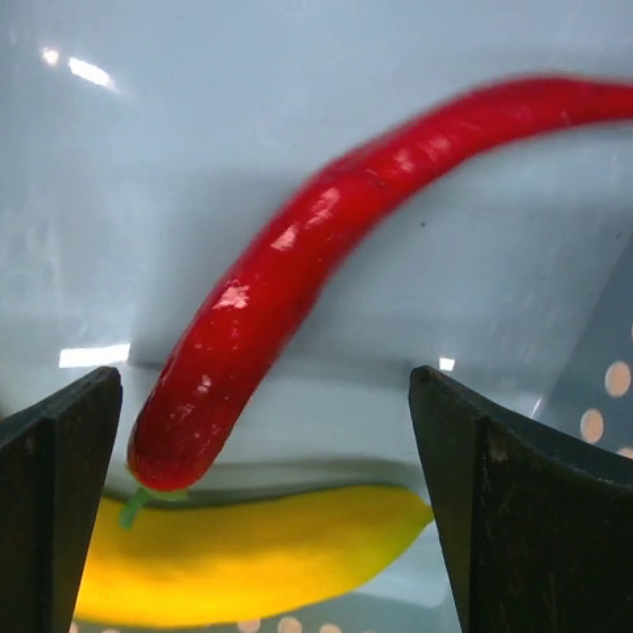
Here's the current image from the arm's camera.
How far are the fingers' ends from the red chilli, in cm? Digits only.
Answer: 3.2
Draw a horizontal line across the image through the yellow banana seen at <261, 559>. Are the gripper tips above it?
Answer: yes
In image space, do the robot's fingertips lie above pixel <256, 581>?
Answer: yes
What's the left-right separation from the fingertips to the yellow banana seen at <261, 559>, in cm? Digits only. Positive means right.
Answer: -0.1
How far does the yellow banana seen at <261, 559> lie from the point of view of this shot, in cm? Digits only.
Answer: 15.5
